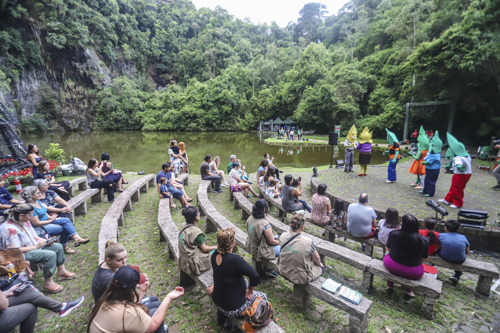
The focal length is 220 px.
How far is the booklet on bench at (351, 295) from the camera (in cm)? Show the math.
Opposite edges: (340, 289), (360, 299)
True span ≈ 26.8 cm
Apparent span = √((360 − 340)² + (299 − 289)²) = 22 px
Distance = focal length × true span ÷ apparent span = 220 × 26.8 ÷ 22 = 268.0 cm
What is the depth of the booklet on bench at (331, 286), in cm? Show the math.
Opposite edges: (322, 283), (336, 290)
True span ≈ 19.3 cm
Apparent span = √((336 − 322)² + (290 − 283)²) = 16 px
Distance = focal length × true span ÷ apparent span = 220 × 19.3 ÷ 16 = 265.4 cm
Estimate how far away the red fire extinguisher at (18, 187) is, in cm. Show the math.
Opposite edges: (16, 179), (19, 194)
True span ≈ 39.9 cm
Apparent span = √((19 − 16)² + (194 − 179)²) = 15 px
Distance = focal length × true span ÷ apparent span = 220 × 39.9 ÷ 15 = 585.2 cm
